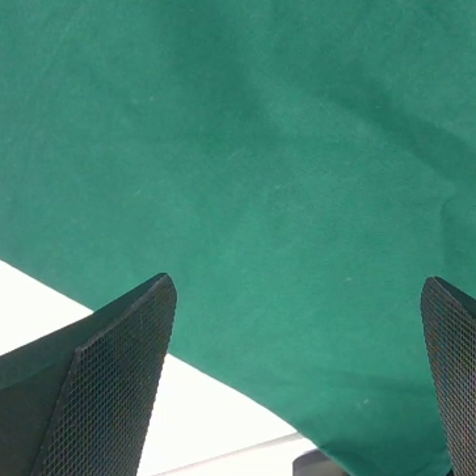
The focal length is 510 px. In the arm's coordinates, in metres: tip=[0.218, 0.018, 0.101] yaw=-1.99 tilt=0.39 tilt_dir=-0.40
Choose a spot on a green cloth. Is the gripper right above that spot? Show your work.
Green cloth: at (306, 106)
Spot straight below the gripper: (301, 172)
Error right in the picture: about 0.001 m
Error up in the picture: about 0.029 m
Picture right, in the arm's axes = (cos(yaw), sin(yaw)) = (cos(-1.99), sin(-1.99)) = (-0.407, -0.913)
Picture up, in the arm's axes = (-sin(yaw), cos(yaw)) = (0.913, -0.407)
Move = error right * picture right + error up * picture up = 0.001 * (-0.407, -0.913) + 0.029 * (0.913, -0.407) = (0.026, -0.013) m
Goal = tip + move = (0.218, 0.018) + (0.026, -0.013) = (0.244, 0.005) m
Distance to move = sqrt(0.026^2 + (-0.013)^2) = 0.029 m
Lined up (within 0.02 m)? 0.029 >= 0.02, so no
